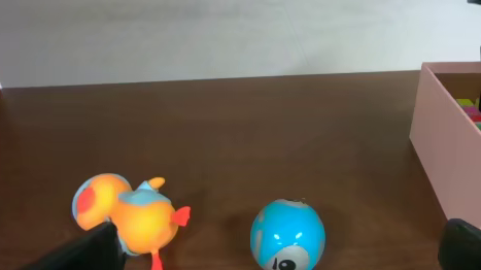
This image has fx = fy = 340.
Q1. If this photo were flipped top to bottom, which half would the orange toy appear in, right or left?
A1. left

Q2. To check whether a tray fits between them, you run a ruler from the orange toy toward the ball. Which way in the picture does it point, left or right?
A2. right

